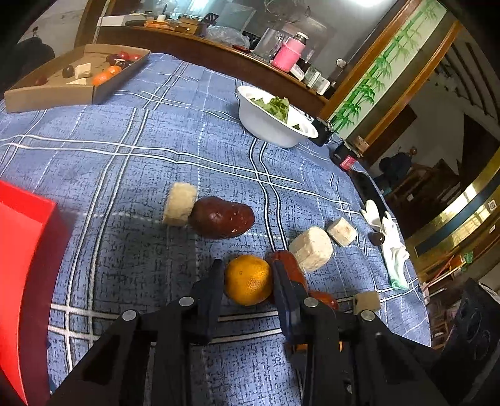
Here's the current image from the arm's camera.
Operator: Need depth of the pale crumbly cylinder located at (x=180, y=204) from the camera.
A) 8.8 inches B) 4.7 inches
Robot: B
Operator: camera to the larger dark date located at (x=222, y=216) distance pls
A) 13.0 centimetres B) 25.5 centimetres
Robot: A
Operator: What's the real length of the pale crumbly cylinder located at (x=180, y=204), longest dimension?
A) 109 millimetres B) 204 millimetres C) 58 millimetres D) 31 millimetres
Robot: D
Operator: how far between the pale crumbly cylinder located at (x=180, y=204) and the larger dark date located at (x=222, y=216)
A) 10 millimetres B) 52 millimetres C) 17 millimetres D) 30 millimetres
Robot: D
